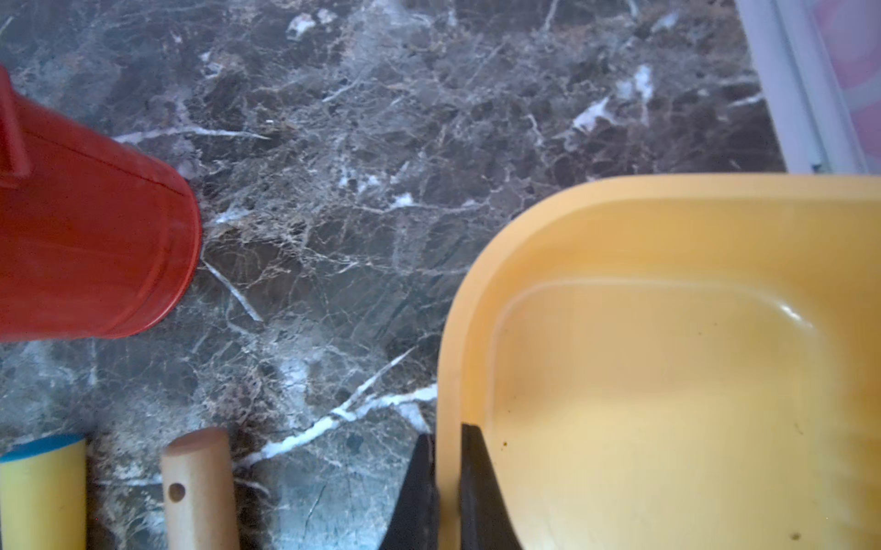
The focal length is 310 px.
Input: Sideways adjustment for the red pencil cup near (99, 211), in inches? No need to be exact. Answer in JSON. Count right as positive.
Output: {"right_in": -5}
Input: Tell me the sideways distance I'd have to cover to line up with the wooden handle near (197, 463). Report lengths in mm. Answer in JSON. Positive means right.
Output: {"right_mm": -101}
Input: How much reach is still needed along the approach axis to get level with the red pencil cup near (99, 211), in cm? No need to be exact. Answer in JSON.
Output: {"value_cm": 5}
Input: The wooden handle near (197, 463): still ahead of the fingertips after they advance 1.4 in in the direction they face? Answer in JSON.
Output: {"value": false}
